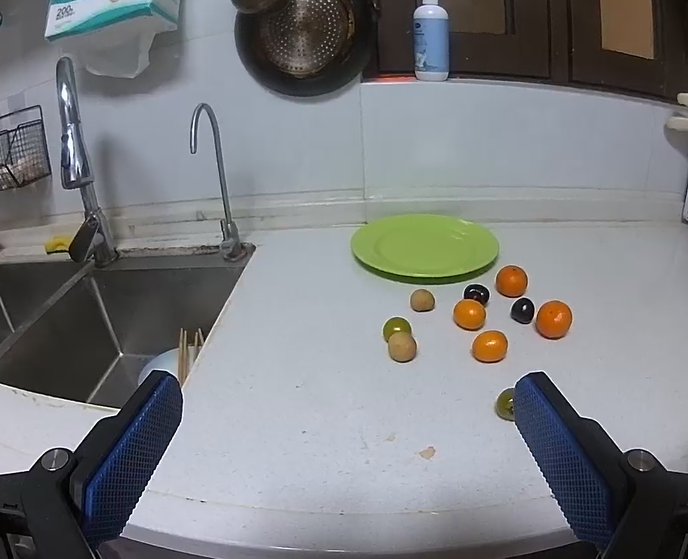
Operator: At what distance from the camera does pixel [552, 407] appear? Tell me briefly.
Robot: Pixel [552, 407] is at a depth of 3.5 in.
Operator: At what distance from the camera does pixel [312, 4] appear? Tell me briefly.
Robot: Pixel [312, 4] is at a depth of 19.8 in.
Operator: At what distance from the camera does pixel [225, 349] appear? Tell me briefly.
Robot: Pixel [225, 349] is at a depth of 16.5 in.
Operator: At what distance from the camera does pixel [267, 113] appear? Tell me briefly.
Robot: Pixel [267, 113] is at a depth of 25.0 in.
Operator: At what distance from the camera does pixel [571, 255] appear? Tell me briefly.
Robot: Pixel [571, 255] is at a depth of 22.2 in.
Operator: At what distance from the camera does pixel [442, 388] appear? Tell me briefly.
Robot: Pixel [442, 388] is at a depth of 13.8 in.
